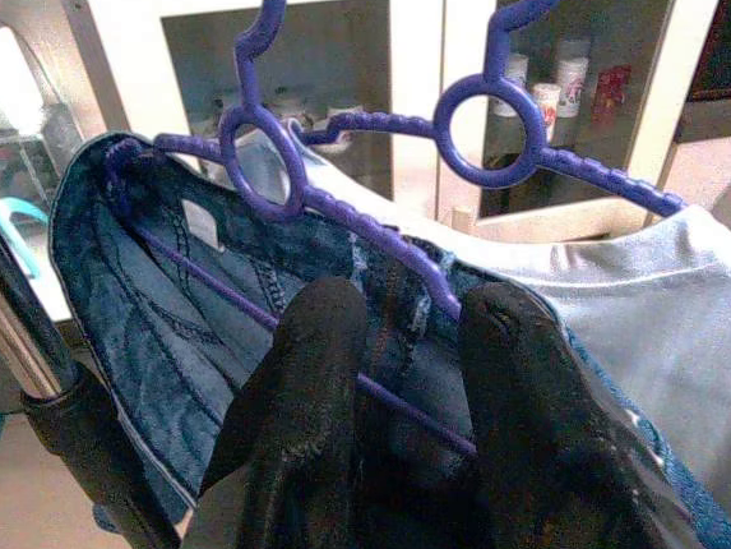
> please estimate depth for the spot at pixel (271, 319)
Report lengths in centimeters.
The depth is 16.3 cm.
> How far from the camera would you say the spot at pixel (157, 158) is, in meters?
Estimated at 0.183 m.
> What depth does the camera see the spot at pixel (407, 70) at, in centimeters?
Looks like 60.8 cm.
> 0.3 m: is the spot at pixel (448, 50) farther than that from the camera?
Yep.
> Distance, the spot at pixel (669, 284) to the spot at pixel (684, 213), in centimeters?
It comes to 1.9 cm.
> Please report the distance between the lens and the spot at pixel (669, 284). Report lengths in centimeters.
The depth is 13.5 cm.
